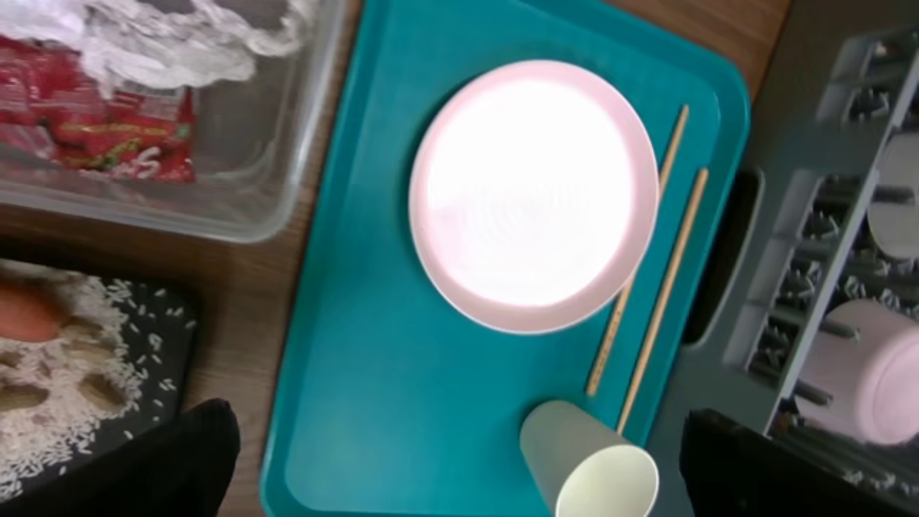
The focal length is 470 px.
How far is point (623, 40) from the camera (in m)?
0.333
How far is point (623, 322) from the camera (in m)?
0.382
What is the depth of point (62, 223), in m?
0.263
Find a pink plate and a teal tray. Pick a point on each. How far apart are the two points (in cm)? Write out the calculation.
Pink plate: pixel (534, 188), depth ≈ 33.5 cm
Teal tray: pixel (409, 387), depth ≈ 34.1 cm
Offset in the image plane ≈ 17.0 cm
Depth offset = 34.1 - 33.5 = 0.6 cm
Distance = √(offset in the image plane² + depth offset²) = √(17.0² + 0.6²) = 17.0 cm
